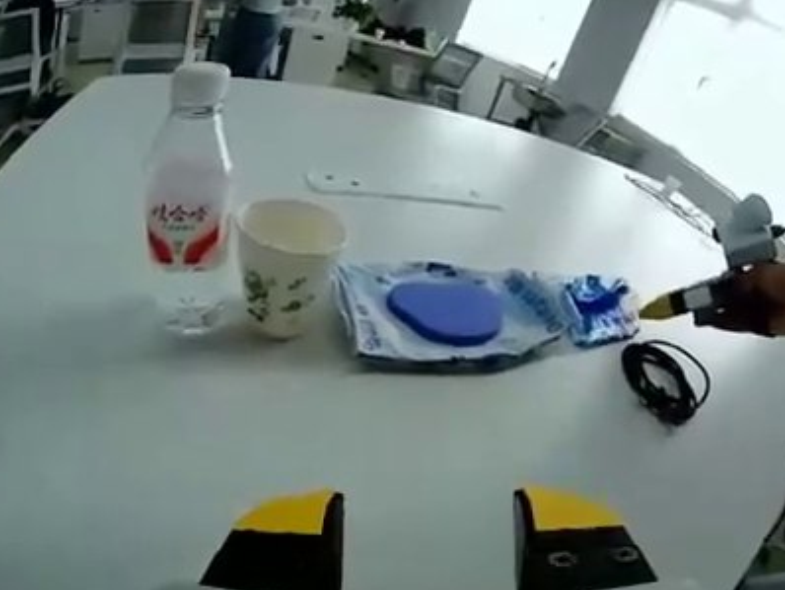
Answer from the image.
In the real world, the longest dimension of the paper cup near [288, 235] is about nine centimetres.
